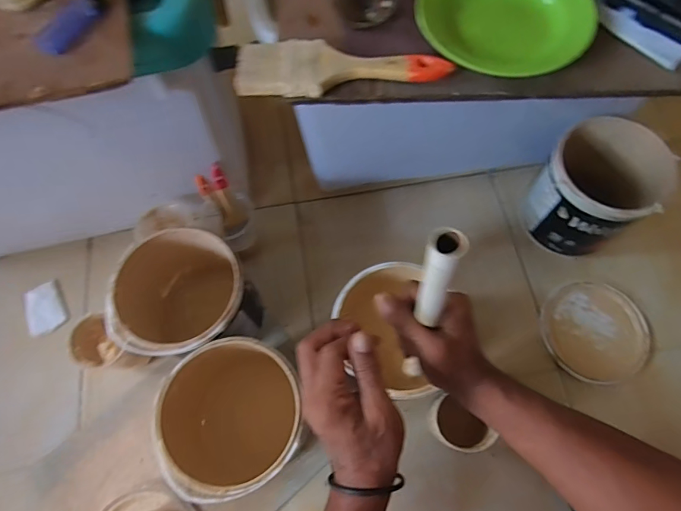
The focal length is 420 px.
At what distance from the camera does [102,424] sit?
706mm

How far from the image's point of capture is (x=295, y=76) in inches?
16.15

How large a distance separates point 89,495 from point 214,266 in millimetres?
405

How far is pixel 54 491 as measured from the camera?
68.0 centimetres

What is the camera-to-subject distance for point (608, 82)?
1.389ft

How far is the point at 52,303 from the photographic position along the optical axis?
0.785m

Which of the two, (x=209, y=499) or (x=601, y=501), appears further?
(x=209, y=499)

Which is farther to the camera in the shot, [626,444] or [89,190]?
[89,190]

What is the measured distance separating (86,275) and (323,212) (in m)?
0.460

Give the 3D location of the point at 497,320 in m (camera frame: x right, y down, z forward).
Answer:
(0.284, 0.117, 0.753)

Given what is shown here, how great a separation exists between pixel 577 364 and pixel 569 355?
0.69 inches

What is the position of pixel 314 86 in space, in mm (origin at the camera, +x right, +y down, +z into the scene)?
(-24, -165, 419)

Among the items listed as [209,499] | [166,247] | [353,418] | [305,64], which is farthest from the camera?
[166,247]

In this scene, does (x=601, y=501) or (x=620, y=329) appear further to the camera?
(x=620, y=329)

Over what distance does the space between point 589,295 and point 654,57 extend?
448 millimetres

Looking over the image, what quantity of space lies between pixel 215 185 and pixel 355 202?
28.3cm

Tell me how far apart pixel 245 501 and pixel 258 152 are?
0.631 m

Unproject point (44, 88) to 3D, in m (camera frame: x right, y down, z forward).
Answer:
(-0.271, -0.153, 0.403)

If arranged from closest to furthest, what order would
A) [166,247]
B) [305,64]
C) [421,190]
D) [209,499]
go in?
1. [305,64]
2. [209,499]
3. [166,247]
4. [421,190]

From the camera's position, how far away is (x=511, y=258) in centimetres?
78.3

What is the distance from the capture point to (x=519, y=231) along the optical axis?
0.802 metres

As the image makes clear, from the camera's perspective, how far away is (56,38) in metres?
0.424

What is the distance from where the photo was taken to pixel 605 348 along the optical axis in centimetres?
70.4
